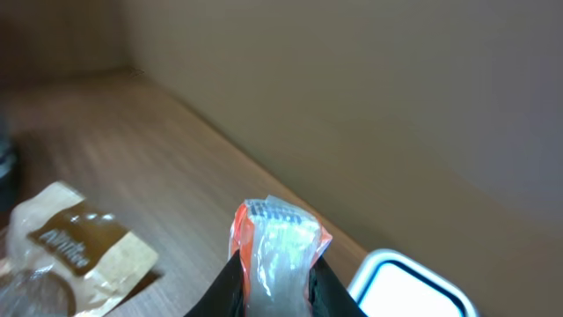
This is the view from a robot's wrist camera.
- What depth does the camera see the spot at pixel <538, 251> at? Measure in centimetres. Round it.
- 23 cm.
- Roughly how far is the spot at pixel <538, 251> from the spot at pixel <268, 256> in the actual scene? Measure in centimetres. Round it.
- 27 cm.
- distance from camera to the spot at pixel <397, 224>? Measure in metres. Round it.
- 0.33 m.
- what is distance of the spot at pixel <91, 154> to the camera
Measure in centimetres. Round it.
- 44 cm.
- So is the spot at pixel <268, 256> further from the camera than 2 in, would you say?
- Yes.
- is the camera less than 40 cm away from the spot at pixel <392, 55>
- Yes.
